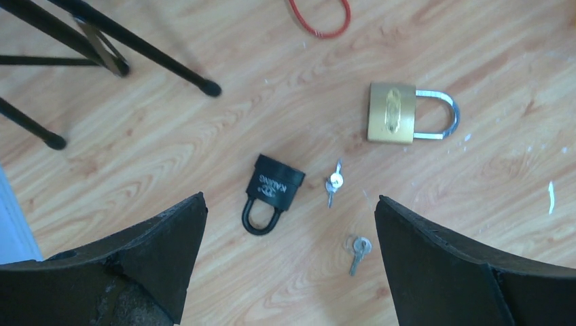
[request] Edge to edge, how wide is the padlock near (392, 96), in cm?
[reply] Maybe 6.0 cm.
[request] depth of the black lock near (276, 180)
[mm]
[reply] Approximately 323 mm.
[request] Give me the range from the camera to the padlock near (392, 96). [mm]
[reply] Looks like 328 mm.
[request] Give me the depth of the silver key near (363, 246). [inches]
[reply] Estimated at 13.0 in.
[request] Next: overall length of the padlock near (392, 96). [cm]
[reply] around 10.3 cm
